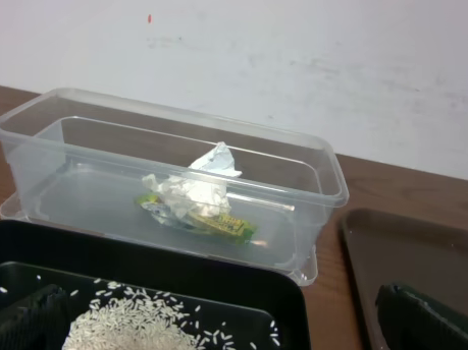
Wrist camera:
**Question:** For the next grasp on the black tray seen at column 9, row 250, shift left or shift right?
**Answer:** left

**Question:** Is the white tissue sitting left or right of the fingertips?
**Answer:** left

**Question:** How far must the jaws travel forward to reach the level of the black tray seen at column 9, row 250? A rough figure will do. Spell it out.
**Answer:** sixteen centimetres

